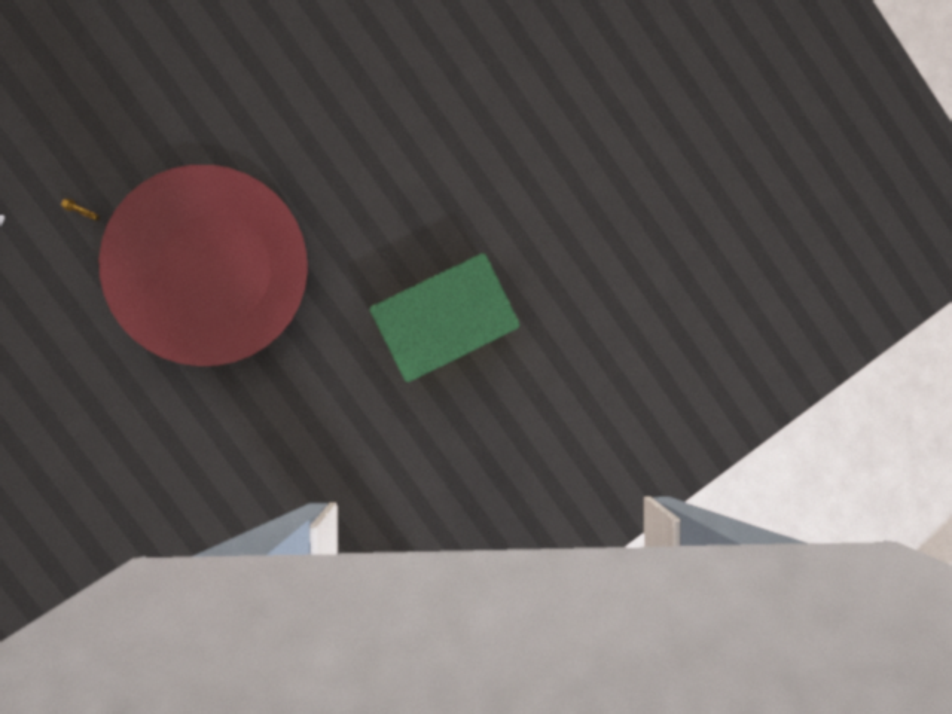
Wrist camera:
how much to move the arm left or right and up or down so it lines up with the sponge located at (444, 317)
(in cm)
left: 2.3 cm; up: 8.4 cm
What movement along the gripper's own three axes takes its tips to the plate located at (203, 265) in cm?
left: 24.4 cm; up: 13.3 cm; forward: 29.2 cm
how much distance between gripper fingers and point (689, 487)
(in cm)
38.3 cm
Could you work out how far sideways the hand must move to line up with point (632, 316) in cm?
right: 16.0 cm
